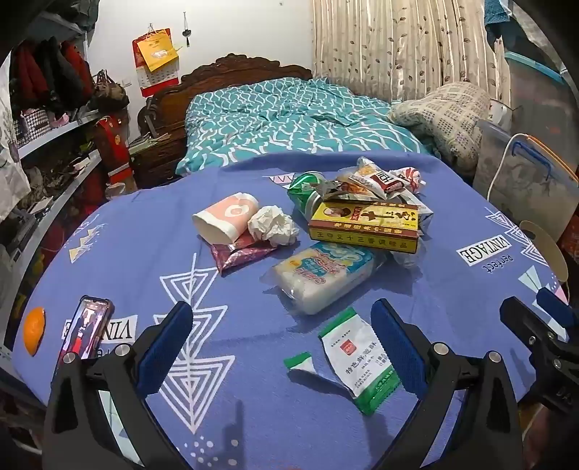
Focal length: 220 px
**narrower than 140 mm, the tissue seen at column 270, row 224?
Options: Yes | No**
Yes

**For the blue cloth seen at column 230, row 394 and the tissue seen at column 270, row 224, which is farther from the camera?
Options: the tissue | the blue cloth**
the tissue

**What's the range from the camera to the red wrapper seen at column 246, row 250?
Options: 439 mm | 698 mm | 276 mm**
276 mm

